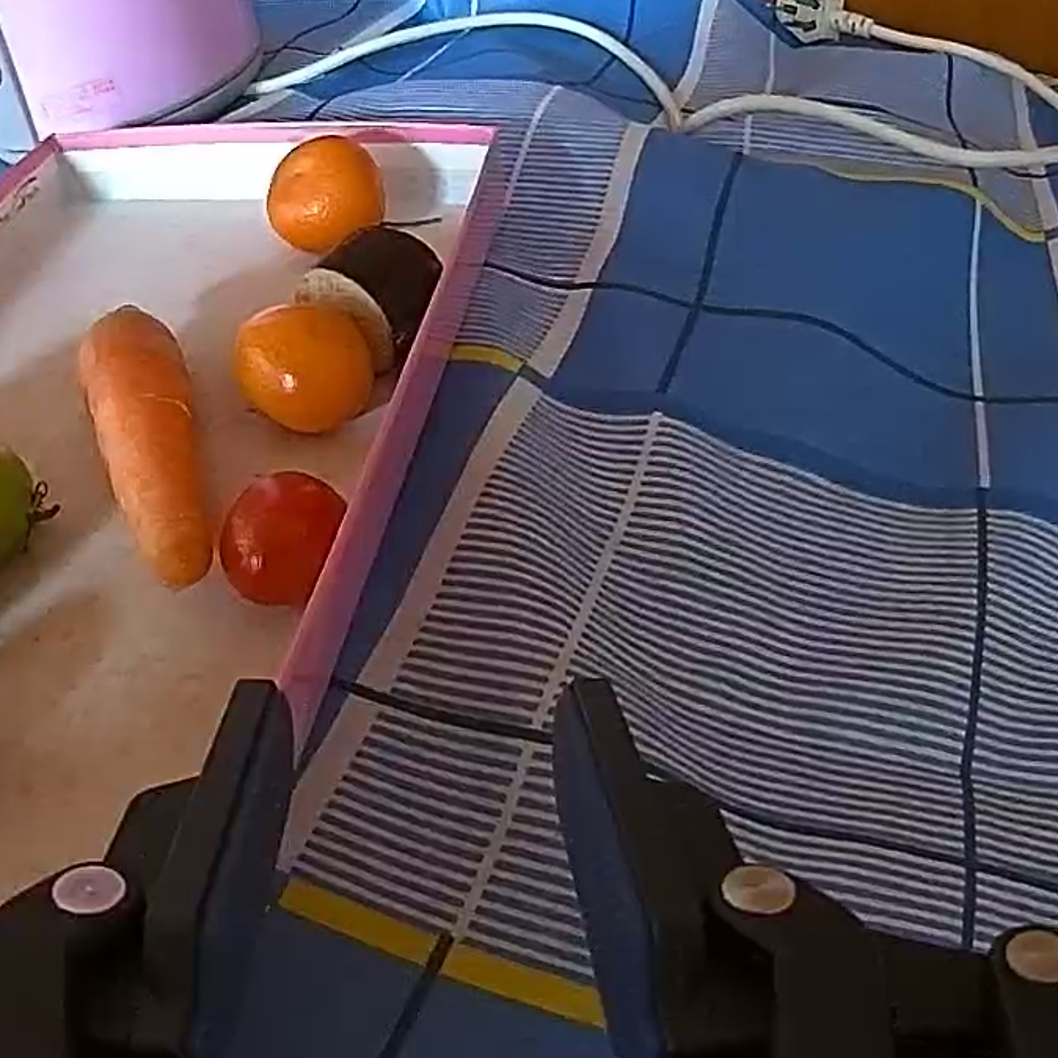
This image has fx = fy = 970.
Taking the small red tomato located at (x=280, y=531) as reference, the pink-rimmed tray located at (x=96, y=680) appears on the left side in the photo.
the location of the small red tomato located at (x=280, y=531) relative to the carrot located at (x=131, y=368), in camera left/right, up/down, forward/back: 2 inches right, 2 inches down and 2 inches back
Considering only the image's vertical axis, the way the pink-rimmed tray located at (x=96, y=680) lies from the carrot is down.
